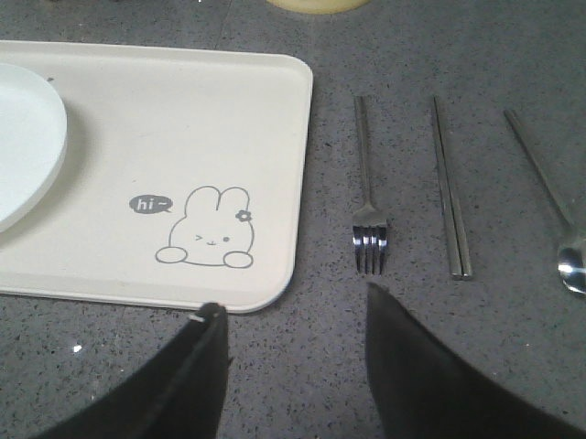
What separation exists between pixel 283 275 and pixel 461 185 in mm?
158

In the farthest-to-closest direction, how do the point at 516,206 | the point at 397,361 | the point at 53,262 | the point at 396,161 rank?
the point at 396,161, the point at 516,206, the point at 53,262, the point at 397,361

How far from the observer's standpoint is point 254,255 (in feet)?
1.019

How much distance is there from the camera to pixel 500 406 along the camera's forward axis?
68 mm

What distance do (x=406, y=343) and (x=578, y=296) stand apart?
262 millimetres

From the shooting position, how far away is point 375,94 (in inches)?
16.33

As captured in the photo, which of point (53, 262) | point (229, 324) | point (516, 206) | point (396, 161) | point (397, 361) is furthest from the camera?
point (396, 161)

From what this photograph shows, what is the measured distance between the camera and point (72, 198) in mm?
342

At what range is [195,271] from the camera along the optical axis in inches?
11.97

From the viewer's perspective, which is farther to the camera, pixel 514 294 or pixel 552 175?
pixel 552 175

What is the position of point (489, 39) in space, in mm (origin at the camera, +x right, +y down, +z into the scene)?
(204, -173, 466)

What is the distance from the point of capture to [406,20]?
48.8 centimetres

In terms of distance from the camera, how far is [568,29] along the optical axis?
18.79 inches

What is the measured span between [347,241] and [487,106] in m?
0.197

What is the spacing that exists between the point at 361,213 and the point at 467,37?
0.869 ft

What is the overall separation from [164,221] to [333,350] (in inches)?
5.95

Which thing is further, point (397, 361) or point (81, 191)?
point (81, 191)

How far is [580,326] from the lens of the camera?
11.02 inches

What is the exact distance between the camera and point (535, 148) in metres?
0.370

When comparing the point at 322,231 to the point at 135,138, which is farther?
the point at 135,138

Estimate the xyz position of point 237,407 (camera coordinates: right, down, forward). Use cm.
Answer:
(-2.9, 11.1, 25.3)

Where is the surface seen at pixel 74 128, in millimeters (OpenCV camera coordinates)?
(-184, -69, 388)

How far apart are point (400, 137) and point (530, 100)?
0.431 feet
